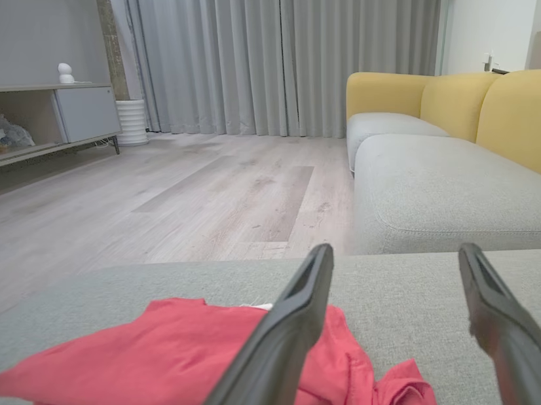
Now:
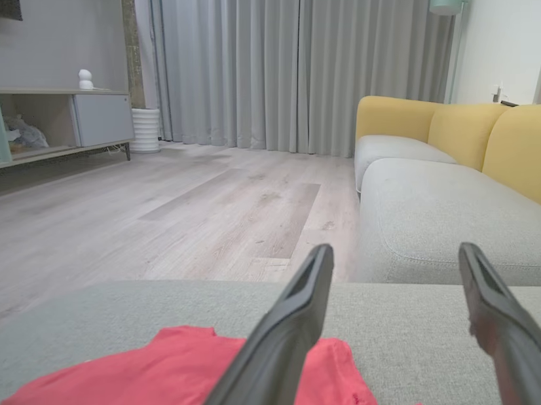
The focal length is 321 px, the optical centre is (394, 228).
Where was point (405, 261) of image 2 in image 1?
[400, 233]
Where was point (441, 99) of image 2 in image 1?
[431, 71]
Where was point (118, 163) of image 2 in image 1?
[107, 157]
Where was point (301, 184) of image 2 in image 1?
[294, 168]
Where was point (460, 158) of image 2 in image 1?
[453, 131]
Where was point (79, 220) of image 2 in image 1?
[73, 217]
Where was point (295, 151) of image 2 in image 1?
[286, 134]
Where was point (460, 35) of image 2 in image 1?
[447, 2]
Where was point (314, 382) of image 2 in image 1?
hidden
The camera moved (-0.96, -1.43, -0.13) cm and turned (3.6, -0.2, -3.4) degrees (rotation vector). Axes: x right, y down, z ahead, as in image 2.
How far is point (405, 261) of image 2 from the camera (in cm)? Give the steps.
Same point in image 1: (400, 233)
Lens distortion: small
Without the rotation = (400, 233) rotated by (-3.6, 0.2, 3.4) degrees = (400, 254)
Shift in y = 254 - 261 = -7 px, too small to triangulate
Depth: about 57.9 cm
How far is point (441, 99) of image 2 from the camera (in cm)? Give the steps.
Same point in image 1: (431, 71)
Lens distortion: small
Without the rotation = (431, 71) rotated by (-3.6, 0.2, 3.4) degrees = (440, 98)
Shift in x = 440 - 441 = -1 px, too small to triangulate
Depth: about 351.6 cm
